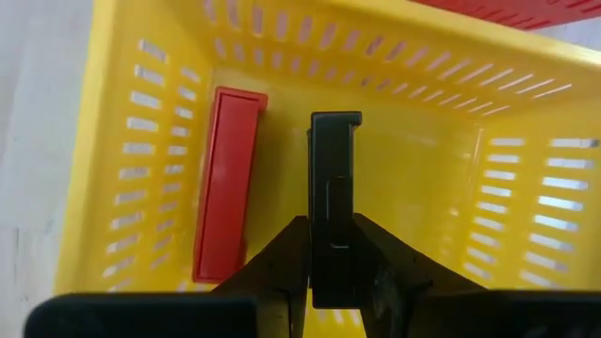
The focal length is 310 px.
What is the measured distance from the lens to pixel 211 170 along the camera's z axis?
0.10 metres

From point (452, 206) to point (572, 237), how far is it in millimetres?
45

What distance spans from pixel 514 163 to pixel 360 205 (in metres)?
0.06

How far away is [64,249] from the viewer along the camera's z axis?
7.1 cm

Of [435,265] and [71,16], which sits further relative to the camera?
[71,16]

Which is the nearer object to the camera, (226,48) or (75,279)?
(75,279)

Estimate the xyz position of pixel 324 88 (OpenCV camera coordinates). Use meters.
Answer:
(0.010, -0.033, 0.126)

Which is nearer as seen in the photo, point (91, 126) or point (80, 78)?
point (91, 126)

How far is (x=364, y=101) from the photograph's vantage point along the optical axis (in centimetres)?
12.9

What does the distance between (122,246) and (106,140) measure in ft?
0.11

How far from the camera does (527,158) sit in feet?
0.37

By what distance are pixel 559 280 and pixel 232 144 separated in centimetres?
11.6

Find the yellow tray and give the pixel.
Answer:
[424,169]

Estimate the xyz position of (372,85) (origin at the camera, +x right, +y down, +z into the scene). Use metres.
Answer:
(0.027, -0.032, 0.116)

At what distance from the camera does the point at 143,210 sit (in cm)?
9.4

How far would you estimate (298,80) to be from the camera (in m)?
0.12

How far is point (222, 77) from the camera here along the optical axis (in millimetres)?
122

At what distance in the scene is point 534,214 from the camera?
0.11 metres
